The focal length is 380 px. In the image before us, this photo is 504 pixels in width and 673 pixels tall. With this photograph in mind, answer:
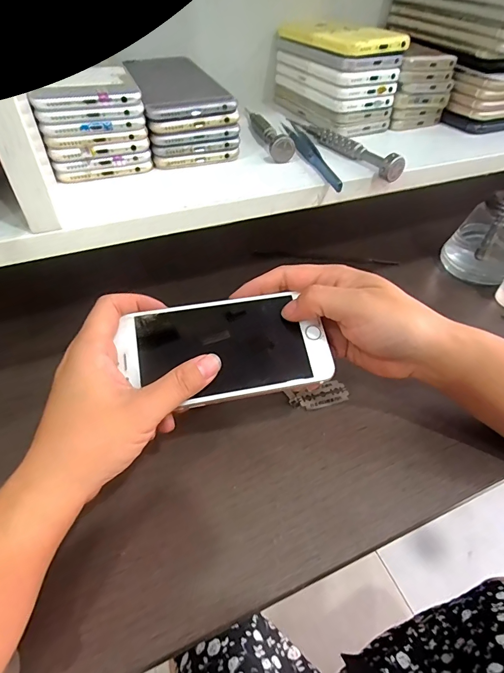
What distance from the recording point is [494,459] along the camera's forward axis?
10.78 inches

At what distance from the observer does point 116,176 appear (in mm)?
267

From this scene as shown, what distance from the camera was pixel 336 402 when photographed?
30.6 centimetres

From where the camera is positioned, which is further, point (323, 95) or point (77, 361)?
point (323, 95)

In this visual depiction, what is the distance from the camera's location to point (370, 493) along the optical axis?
25.6cm

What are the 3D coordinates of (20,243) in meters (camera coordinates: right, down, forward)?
(-0.130, -0.052, 0.214)

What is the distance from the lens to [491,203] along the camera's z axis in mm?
379

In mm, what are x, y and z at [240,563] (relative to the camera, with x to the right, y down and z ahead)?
(-7, 134, 225)

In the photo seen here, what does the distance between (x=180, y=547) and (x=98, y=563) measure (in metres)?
0.047

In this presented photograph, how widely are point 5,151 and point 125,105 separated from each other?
0.089m

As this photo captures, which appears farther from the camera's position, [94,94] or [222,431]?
[222,431]

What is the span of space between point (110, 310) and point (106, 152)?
110mm

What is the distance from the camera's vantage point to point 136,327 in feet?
0.793

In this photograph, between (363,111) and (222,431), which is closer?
(222,431)

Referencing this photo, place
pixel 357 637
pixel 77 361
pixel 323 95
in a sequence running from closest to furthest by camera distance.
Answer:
1. pixel 77 361
2. pixel 323 95
3. pixel 357 637

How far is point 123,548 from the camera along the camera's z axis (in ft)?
0.748

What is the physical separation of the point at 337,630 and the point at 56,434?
999 mm

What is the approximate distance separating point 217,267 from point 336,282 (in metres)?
0.219

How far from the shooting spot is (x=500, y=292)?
0.390 meters

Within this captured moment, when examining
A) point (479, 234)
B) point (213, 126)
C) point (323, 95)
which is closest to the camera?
point (213, 126)

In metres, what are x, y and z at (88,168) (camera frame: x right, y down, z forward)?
(-0.110, -0.113, 0.256)

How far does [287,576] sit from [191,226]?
223mm

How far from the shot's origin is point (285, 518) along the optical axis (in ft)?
0.792
